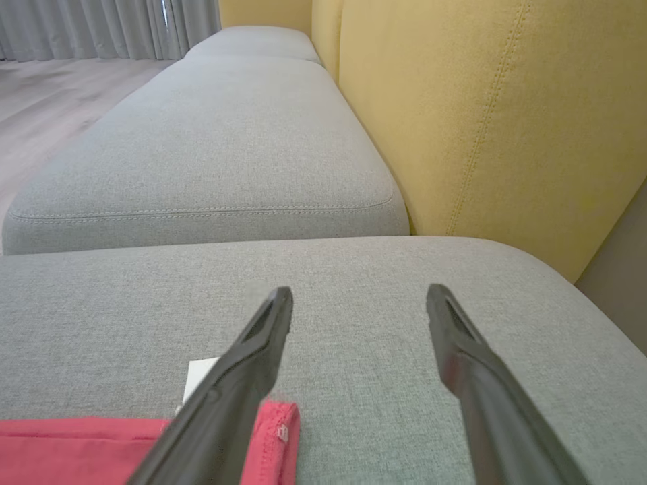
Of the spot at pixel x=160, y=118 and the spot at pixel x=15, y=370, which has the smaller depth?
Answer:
The spot at pixel x=15, y=370.
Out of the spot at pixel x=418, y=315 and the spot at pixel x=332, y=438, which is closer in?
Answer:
The spot at pixel x=332, y=438.
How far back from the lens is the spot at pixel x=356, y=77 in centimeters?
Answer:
Approx. 97.1 cm.
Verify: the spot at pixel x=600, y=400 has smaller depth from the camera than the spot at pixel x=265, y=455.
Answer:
Nope.
